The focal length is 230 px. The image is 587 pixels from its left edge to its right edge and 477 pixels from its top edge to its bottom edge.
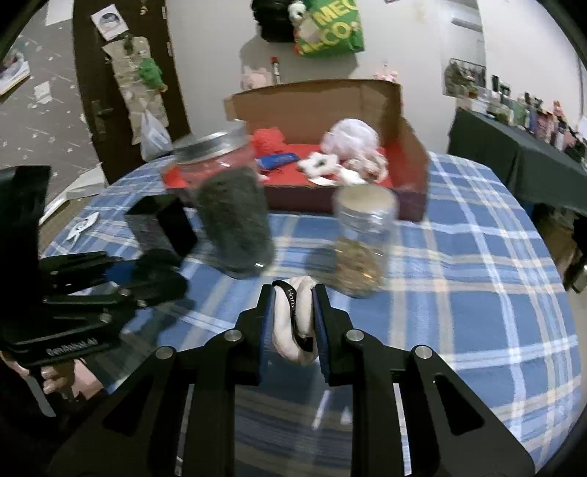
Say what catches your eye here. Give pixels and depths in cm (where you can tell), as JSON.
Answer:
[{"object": "white powder puff", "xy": [293, 323], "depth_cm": 11.2}, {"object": "white mesh puff", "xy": [350, 137]}]

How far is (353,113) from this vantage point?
15.32 inches

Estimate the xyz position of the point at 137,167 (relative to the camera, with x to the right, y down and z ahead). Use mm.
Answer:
(-973, -422, 1148)

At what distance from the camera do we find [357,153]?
1.088 feet

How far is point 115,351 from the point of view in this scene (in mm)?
140

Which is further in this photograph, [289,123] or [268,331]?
[289,123]

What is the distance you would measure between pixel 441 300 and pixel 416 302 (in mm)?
22

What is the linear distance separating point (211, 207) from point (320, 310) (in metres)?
0.104

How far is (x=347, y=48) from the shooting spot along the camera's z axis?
783 mm

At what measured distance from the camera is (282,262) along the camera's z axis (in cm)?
20.9

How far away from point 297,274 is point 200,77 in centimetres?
167.3

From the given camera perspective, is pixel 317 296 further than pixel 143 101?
No

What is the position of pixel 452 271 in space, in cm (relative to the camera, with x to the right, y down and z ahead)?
(14.4, 3.4, 16.4)

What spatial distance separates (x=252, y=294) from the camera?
186 mm

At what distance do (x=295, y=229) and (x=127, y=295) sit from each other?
0.176 meters

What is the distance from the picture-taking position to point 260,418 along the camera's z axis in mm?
105

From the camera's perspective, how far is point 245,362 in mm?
69

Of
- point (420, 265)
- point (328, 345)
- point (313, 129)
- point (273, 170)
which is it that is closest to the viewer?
point (328, 345)
